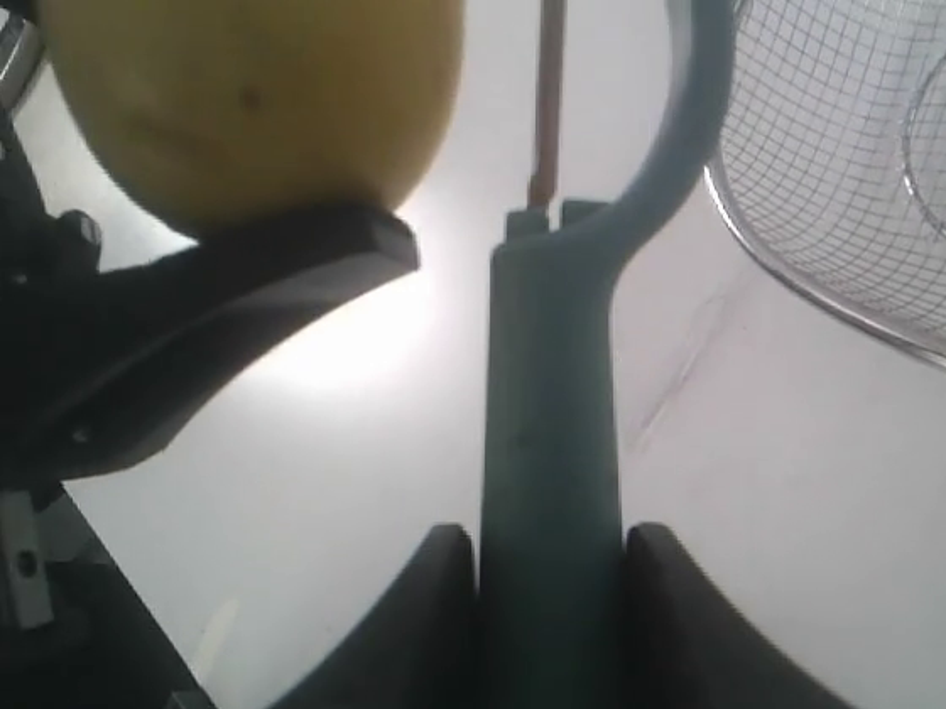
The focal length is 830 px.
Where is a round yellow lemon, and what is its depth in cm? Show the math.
Position in the image: (227, 110)
Edges: (76, 118), (448, 118)
Span in the image = 448 - 76 = 372 px
True span ≈ 4.9 cm
Distance = focal length * true span / span in the image = 830 * 4.9 / 372 = 10.9 cm
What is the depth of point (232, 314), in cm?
12.3
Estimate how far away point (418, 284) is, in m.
0.476
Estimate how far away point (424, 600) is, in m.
0.095
